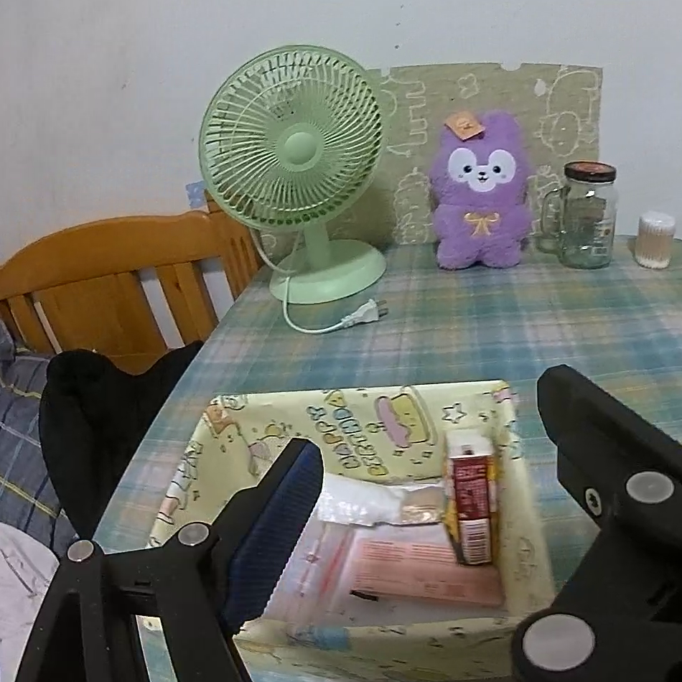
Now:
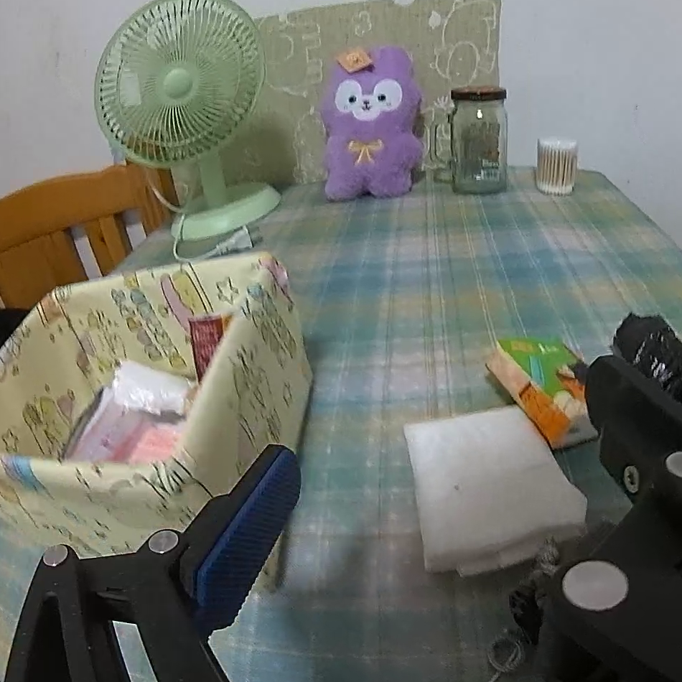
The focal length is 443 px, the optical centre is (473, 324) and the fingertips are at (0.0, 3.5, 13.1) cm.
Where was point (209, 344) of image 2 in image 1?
[473, 479]
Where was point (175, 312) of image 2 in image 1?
[389, 430]
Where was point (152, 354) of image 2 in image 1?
[349, 464]
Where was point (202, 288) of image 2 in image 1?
[426, 411]
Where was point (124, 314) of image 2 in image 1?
[321, 429]
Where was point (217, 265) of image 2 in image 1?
[444, 387]
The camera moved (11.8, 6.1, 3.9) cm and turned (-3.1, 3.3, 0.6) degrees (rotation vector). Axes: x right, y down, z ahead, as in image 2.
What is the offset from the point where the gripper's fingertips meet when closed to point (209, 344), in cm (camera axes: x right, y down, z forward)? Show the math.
In image 1: (473, 479)
Lens distortion: too large to triangulate
Estimated depth ≈ 19.0 cm
Right of the camera ≈ -13.0 cm
Down from the camera ≈ 1.0 cm
Offset = (right, down, depth) − fingertips = (-13.0, 1.0, 19.0) − (0.0, 3.5, 13.1) = (-13.0, -2.5, 5.9) cm
Is that point where the fingertips would close? no
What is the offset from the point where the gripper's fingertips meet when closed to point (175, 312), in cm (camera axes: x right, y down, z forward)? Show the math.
In image 1: (389, 430)
Lens distortion: too large to triangulate
Estimated depth ≈ 23.3 cm
Right of the camera ≈ -18.8 cm
Down from the camera ≈ -0.8 cm
Offset = (right, down, depth) − fingertips = (-18.8, -0.8, 23.3) − (0.0, 3.5, 13.1) = (-18.8, -4.3, 10.2) cm
Is that point where the fingertips would close? no
